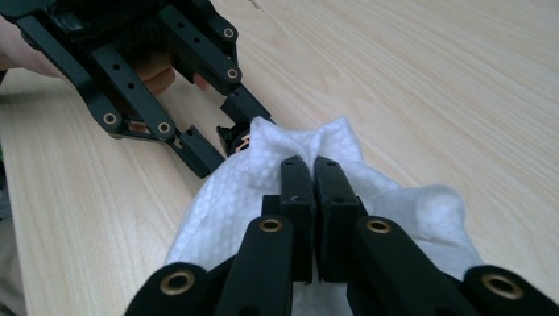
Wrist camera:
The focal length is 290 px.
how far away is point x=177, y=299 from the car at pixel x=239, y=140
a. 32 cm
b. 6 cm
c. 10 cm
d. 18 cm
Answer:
c. 10 cm
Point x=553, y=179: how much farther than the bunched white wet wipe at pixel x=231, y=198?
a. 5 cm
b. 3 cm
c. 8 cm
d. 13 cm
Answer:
c. 8 cm
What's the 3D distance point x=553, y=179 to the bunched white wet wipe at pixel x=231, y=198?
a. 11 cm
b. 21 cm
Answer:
b. 21 cm
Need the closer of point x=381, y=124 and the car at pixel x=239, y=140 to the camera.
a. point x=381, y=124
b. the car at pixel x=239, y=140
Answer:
b. the car at pixel x=239, y=140
